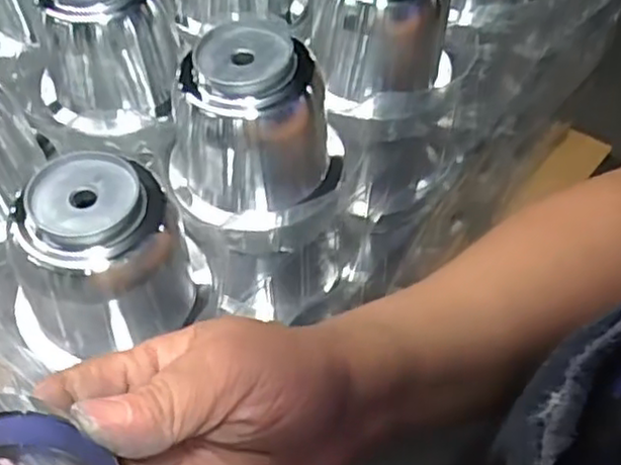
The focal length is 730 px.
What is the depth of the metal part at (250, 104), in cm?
35.1
